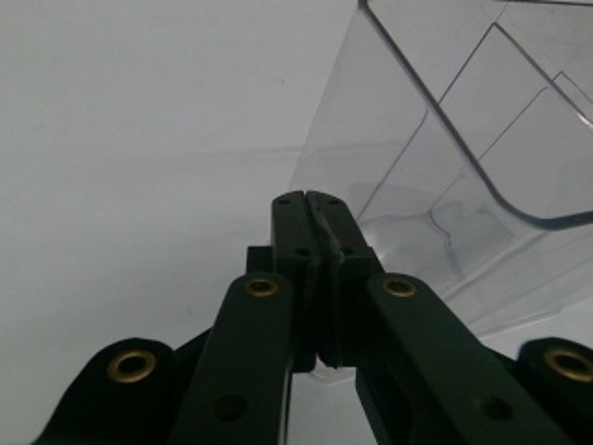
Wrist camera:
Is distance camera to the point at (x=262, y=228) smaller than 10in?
Yes
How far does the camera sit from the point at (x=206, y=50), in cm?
The depth is 22.4cm.
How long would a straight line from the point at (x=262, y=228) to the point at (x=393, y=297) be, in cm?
My estimate is 10.2cm.
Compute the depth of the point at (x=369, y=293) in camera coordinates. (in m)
It's about 0.074m away.
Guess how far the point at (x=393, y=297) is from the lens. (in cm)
It's about 7.2cm away.
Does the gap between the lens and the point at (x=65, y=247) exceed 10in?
No
